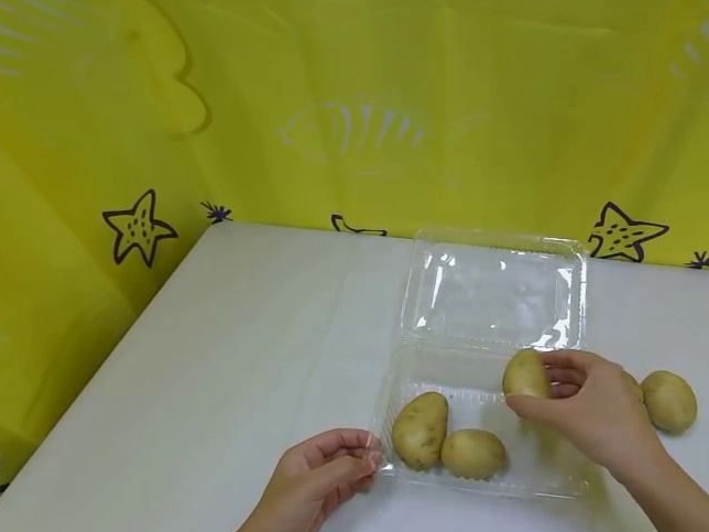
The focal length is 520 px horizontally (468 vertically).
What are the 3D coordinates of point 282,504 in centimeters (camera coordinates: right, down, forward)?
(-4.8, 18.0, 36.7)

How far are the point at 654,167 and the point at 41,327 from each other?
606 mm

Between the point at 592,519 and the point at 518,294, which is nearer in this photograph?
the point at 592,519

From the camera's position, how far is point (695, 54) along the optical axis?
1.259 ft

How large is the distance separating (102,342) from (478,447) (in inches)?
16.55

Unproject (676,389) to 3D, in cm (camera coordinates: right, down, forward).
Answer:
(28.2, 12.1, 42.1)

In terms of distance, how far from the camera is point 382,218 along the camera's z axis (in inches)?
25.26

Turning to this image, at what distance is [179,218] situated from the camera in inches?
27.72

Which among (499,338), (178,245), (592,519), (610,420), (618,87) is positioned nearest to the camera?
(610,420)

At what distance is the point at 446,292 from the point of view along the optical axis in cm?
51.1

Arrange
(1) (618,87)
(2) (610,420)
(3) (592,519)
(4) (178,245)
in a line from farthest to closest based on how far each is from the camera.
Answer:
(4) (178,245) → (1) (618,87) → (3) (592,519) → (2) (610,420)

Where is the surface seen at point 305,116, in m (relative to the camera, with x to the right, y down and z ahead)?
(-0.048, -0.167, 0.539)

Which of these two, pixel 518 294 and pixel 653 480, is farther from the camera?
pixel 518 294

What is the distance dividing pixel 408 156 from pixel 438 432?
1.022 feet

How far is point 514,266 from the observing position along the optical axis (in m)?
0.507

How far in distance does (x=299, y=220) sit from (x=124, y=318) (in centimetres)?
23.4

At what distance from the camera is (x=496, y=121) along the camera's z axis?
48.9cm

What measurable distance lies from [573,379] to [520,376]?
50mm

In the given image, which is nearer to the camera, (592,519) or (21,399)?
(592,519)

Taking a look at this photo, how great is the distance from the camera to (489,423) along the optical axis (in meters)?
0.458

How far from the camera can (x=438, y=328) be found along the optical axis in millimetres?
503

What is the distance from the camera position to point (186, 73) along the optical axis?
53.7cm

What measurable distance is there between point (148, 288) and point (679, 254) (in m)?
0.638
